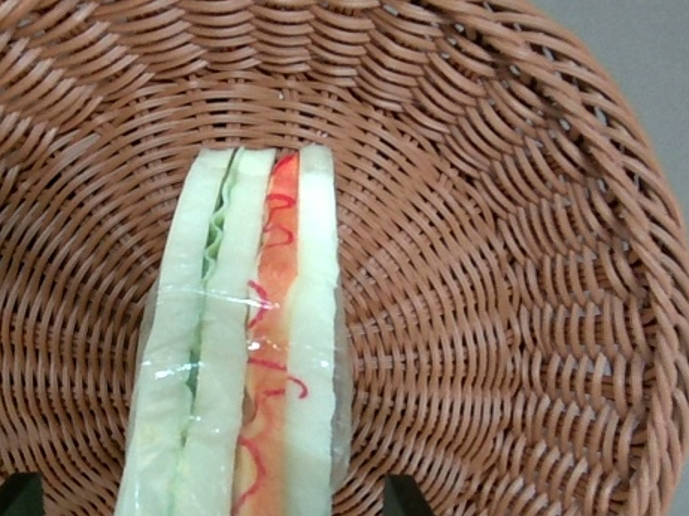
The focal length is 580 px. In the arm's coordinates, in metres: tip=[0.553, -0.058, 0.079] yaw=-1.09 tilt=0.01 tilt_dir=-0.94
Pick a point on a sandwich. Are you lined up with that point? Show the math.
Sandwich: pixel (239, 425)
Going straight down, the gripper lands at: (217, 483)
Error right in the picture ≈ 0.007 m
Error up in the picture ≈ 0.026 m
Picture right, in the arm's axes = (cos(yaw), sin(yaw)) = (cos(-1.09), sin(-1.09)) = (0.462, -0.887)
Picture up, in the arm's axes = (-sin(yaw), cos(yaw)) = (0.887, 0.462)
Move = error right · picture right + error up · picture up = 0.007 · (0.462, -0.887) + 0.026 · (0.887, 0.462) = (0.026, 0.006) m
Target = tip + move = (0.553, -0.058) + (0.026, 0.006) = (0.579, -0.052) m
Distance to move = √(0.026² + 0.006²) = 0.027 m
Lined up (within 0.02 m)? 0.027 ≥ 0.02, so no
